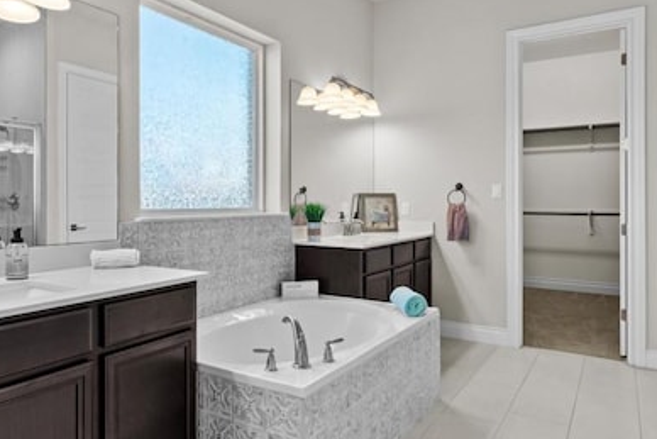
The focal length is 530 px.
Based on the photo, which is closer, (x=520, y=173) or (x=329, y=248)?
(x=329, y=248)

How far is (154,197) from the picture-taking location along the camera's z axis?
2654 millimetres

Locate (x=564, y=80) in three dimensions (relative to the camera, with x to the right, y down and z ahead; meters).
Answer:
(2.61, -1.56, 6.09)

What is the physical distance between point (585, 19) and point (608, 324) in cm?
262

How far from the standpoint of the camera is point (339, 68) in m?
4.12

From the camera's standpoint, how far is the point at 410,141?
4.58 metres

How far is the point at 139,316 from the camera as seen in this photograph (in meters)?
1.79

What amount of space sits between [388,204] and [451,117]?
87 centimetres

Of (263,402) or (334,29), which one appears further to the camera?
(334,29)

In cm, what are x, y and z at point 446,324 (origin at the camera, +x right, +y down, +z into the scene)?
(94, 84, 451)

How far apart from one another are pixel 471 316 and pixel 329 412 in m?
2.66

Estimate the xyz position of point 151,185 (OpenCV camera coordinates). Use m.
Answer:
(-0.90, -0.17, 2.63)

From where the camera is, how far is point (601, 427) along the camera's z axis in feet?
9.44

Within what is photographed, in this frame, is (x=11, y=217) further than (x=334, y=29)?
No

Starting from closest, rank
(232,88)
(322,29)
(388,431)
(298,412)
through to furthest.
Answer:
(298,412) < (388,431) < (232,88) < (322,29)

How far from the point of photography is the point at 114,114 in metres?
2.23

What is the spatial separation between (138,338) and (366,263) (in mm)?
1855

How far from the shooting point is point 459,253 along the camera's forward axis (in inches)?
174

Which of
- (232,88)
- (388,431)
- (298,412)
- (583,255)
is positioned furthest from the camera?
(583,255)

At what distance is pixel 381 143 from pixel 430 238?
36.4 inches

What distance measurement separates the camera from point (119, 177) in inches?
90.1

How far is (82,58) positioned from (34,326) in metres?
1.17

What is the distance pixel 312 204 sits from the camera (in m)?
3.76
